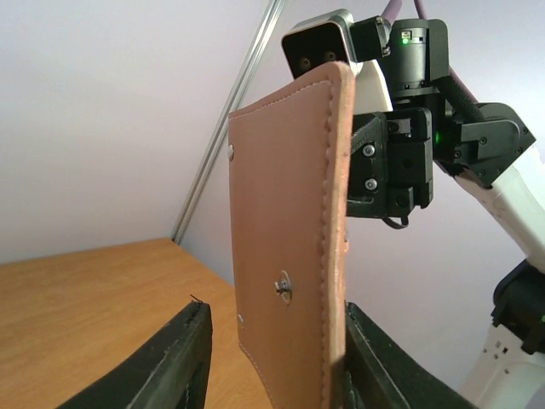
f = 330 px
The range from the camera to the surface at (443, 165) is 12.9in.
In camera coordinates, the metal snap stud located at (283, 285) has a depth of 3.8in.
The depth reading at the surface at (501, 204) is 12.4in.
